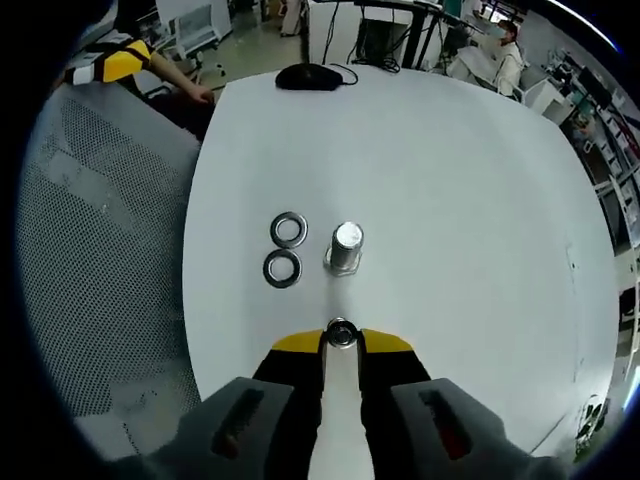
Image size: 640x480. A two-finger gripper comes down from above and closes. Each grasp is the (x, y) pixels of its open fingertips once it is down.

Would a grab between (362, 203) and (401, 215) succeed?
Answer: No

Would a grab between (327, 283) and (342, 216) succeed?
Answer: Yes

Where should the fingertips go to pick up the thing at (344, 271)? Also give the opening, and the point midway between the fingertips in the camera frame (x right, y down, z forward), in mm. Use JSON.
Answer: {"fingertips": [[322, 245], [365, 258]], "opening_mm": 33, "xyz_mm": [7, 9, 154]}

